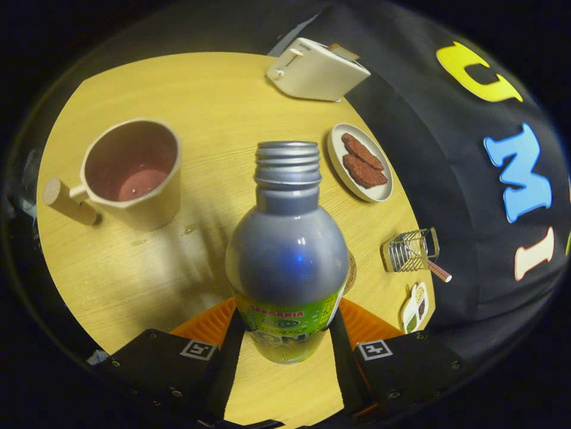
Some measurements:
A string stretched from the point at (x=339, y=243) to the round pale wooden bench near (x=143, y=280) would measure 8.4 in.
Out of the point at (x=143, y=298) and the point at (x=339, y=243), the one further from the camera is the point at (x=143, y=298).
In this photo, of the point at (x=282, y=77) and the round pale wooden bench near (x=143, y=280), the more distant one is the point at (x=282, y=77).
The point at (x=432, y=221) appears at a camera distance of 21.2 in.
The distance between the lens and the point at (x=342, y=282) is 3.4 in.
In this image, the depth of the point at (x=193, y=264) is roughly 7.8 in.
